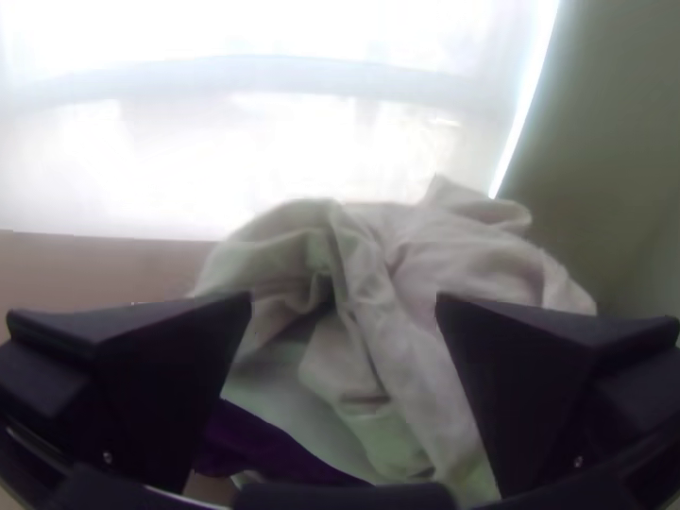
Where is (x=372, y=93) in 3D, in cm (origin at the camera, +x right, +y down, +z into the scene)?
(5.2, -25.6, 47.2)

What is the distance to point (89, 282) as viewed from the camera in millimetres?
324

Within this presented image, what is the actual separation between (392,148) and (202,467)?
53.5 centimetres

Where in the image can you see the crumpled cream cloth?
[421, 274]

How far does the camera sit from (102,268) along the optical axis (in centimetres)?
34.3

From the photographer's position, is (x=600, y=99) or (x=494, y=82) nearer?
(x=600, y=99)

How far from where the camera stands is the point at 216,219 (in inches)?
24.07

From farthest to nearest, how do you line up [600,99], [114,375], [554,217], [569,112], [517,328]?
[554,217] → [569,112] → [600,99] → [517,328] → [114,375]

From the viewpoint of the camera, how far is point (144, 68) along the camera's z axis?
391mm

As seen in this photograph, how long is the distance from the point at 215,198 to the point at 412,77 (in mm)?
414

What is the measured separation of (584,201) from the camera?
1.422 ft

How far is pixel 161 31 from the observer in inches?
14.02

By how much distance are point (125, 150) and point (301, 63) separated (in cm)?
36.2

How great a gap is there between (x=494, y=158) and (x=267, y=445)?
0.63 metres

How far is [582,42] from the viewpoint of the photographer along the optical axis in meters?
0.33

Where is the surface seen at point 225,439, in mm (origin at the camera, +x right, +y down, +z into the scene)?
(-59, 98, 143)

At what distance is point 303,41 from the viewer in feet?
1.32

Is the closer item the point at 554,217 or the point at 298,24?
the point at 298,24
